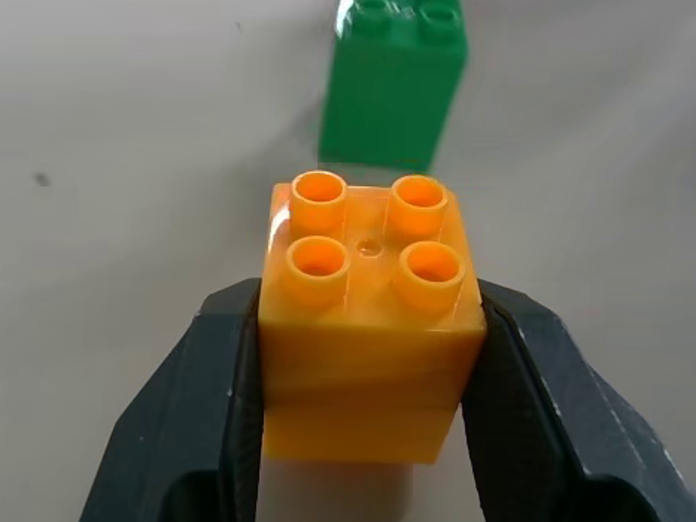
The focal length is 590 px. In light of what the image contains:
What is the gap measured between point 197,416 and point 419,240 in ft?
0.153

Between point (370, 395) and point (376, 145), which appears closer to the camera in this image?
point (370, 395)

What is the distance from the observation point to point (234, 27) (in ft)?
0.680

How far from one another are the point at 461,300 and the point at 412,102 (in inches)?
3.37

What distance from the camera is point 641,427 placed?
65 mm

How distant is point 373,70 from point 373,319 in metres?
0.089

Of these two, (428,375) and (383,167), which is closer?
(428,375)

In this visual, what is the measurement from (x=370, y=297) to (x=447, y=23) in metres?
0.093

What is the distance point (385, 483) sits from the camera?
3.94 inches

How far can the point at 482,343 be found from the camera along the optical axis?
85 mm

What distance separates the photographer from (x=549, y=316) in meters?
0.081

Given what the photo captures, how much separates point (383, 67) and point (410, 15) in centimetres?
1.7

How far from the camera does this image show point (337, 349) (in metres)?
0.085

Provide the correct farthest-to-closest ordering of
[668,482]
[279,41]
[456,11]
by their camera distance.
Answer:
[279,41] → [456,11] → [668,482]

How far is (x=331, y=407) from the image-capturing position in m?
0.094

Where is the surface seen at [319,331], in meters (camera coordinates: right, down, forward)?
(-0.004, 0.010, 0.082)

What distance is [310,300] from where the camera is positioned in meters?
0.083

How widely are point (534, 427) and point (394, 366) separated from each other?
0.025m

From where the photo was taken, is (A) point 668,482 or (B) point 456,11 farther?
(B) point 456,11

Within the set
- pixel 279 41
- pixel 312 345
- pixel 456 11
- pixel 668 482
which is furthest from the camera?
pixel 279 41

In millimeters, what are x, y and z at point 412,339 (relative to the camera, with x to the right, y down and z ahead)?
(9, 11, 83)

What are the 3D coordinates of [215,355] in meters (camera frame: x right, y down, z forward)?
(-0.017, 0.012, 0.073)

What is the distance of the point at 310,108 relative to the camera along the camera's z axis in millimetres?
184
